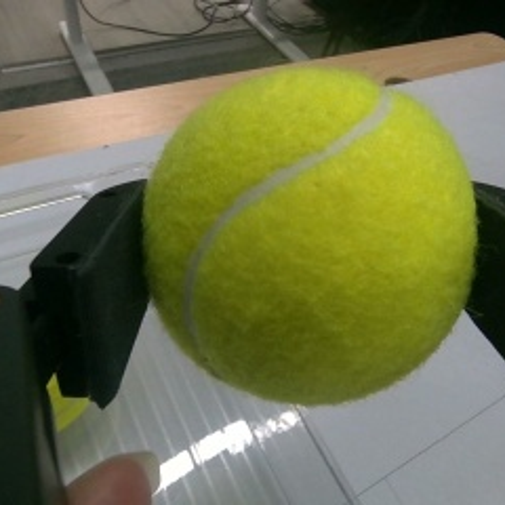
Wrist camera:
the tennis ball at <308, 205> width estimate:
6.6 centimeters.
